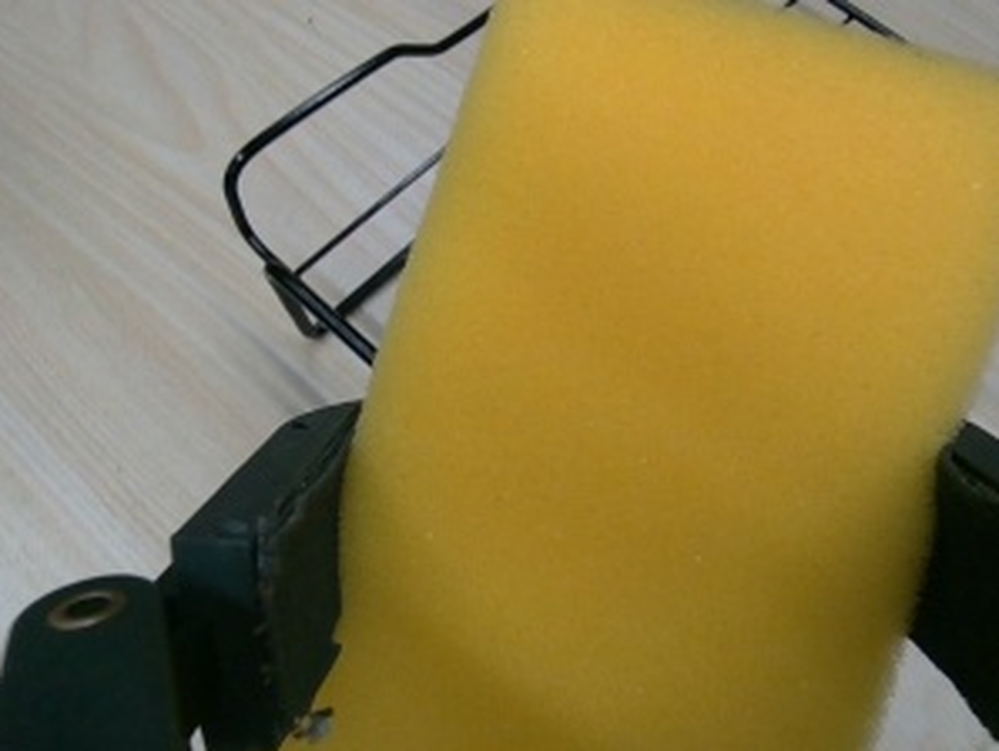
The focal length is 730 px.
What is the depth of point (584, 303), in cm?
8.0
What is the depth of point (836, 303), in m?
0.078
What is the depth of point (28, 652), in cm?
5.7
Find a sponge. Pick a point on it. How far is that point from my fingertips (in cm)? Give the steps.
Where the fingertips would meet: at (609, 444), depth ≈ 11.2 cm
Sponge: at (729, 226), depth ≈ 7.8 cm
Ahead = object depth - fingertip depth = 7.8 - 11.2 = -3.4 cm
Right of the fingertips ≈ 1.0 cm
Down from the fingertips ≈ -2.5 cm
Straight-line distance = √(ahead² + right² + down²) = √((-3.4)² + 1.0² + (-2.5)²) = 4.3 cm
